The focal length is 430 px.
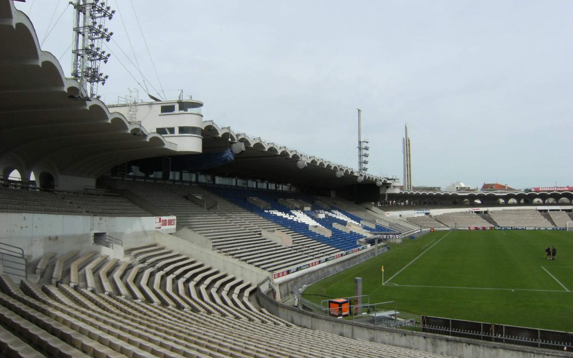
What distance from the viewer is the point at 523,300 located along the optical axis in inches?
725

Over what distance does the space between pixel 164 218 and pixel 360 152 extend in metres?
53.2

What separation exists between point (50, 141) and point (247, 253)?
11662 millimetres

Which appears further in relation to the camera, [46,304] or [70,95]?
[70,95]

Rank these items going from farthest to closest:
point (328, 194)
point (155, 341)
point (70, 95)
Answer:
point (328, 194), point (70, 95), point (155, 341)

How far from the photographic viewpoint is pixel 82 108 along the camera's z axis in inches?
596

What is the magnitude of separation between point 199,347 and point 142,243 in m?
14.1

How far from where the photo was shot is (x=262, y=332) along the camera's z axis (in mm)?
11094

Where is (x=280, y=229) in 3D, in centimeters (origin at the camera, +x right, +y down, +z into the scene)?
(-48, 393, 3331)

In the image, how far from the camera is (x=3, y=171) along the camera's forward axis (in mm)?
19359

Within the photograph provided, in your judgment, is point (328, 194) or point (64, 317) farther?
point (328, 194)

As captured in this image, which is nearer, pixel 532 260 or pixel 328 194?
pixel 532 260

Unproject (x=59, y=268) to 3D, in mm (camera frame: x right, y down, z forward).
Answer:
(-6835, 2702, 12891)

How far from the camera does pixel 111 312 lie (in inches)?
367

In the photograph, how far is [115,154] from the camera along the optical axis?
71.9ft

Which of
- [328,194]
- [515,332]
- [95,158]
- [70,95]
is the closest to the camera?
[515,332]

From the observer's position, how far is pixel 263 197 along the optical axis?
143 ft

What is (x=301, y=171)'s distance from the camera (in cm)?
4366

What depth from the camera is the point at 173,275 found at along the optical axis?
56.6ft

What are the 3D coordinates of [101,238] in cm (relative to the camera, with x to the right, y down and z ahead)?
(-786, 254, 1812)

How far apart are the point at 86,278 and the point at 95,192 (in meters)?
11.0

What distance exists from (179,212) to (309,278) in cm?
884

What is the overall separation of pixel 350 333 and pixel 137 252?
395 inches
